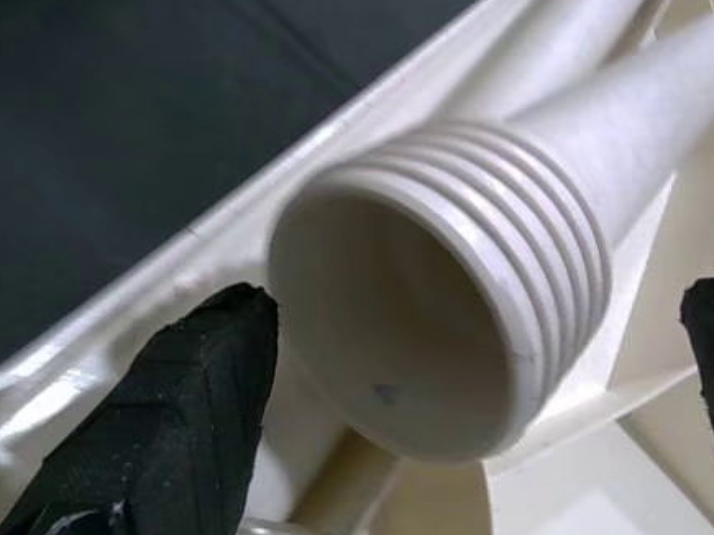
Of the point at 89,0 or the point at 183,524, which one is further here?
the point at 89,0

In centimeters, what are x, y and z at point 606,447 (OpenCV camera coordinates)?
(7.8, 5.7, 20.3)

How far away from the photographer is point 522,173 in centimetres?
9.4

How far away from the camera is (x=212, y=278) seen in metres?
0.149

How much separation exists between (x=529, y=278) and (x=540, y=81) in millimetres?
116

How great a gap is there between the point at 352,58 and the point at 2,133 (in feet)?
0.335

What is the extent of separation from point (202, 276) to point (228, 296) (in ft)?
0.172

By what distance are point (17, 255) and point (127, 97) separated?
4.6 centimetres

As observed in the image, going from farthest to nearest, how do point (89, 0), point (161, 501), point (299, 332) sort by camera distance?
point (89, 0) → point (299, 332) → point (161, 501)

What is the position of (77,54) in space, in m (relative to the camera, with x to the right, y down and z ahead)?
(-0.063, -0.049, 0.154)

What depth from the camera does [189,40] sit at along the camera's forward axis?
17.2cm

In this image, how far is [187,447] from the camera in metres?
0.072

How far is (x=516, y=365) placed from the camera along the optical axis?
0.298 feet

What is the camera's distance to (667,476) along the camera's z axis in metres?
0.214

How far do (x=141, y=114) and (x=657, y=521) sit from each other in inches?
7.59

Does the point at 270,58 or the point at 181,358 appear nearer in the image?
the point at 181,358

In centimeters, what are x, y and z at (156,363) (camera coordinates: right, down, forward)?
(-2.3, 1.1, 7.8)

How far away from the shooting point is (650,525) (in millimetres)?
202

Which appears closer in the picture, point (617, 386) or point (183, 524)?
point (183, 524)

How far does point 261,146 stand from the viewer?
172 millimetres

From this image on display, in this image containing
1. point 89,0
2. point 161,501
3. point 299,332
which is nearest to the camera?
point 161,501

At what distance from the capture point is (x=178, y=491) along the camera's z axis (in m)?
0.070

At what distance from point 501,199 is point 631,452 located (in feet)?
0.507
